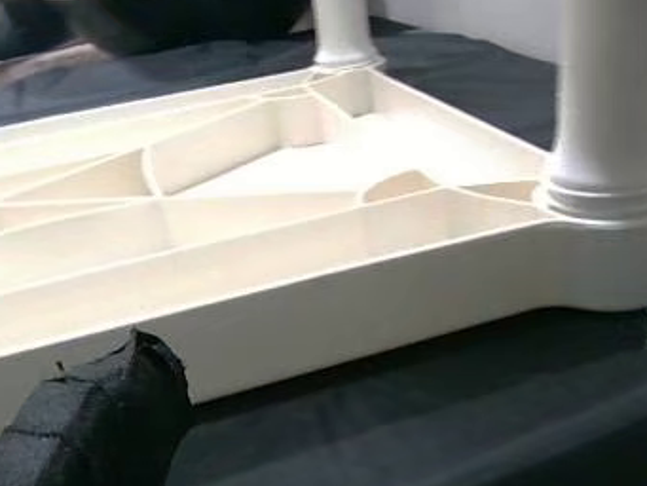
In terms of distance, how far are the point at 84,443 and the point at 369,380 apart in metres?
0.18

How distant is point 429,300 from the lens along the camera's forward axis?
0.25m

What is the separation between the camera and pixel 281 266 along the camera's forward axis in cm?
28.1

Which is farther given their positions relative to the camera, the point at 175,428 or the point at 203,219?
the point at 203,219

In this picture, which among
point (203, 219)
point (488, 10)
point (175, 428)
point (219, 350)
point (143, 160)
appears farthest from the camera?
point (488, 10)

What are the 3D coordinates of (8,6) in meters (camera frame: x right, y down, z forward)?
(-0.452, -0.340, 1.157)

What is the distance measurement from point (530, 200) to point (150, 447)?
227 mm

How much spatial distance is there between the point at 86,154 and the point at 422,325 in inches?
12.70

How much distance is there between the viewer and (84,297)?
0.878 feet

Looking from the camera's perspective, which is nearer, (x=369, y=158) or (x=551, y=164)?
(x=551, y=164)

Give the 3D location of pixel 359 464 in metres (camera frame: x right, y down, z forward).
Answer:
(0.010, 0.062, 0.215)

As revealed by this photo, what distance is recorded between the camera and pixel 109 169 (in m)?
0.43

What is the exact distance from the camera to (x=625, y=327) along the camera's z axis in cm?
25.6

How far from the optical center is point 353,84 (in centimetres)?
53.0

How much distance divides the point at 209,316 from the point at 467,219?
0.367 ft

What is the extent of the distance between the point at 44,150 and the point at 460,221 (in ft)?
1.03

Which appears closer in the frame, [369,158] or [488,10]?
[369,158]

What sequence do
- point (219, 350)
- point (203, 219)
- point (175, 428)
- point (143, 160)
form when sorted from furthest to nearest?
point (143, 160) → point (203, 219) → point (219, 350) → point (175, 428)

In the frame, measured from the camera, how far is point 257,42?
878 mm

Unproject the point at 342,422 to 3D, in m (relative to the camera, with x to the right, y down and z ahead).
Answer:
(0.006, 0.054, 0.232)

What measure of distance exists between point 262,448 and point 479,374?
0.236ft

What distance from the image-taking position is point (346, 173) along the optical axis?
44.1 centimetres

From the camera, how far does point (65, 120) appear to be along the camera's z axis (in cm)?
51.4
